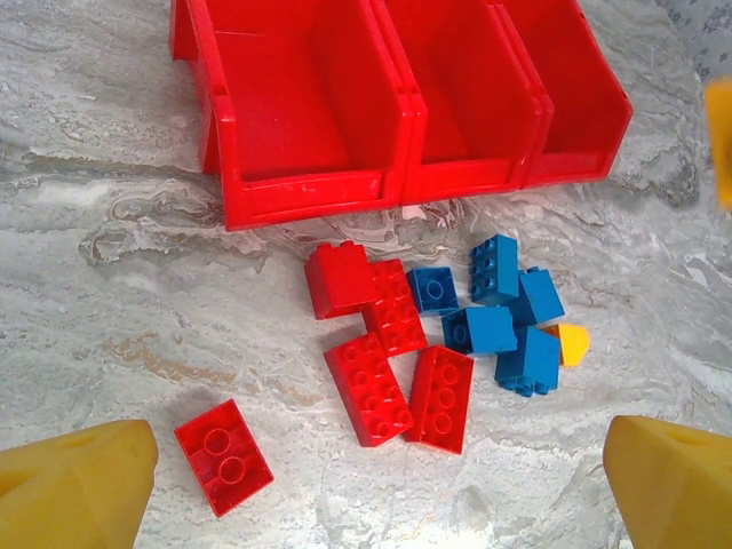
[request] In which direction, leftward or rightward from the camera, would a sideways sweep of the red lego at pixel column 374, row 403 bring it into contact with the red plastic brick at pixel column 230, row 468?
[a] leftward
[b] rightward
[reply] [a] leftward
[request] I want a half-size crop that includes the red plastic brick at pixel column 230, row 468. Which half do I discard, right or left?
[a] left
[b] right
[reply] [b] right
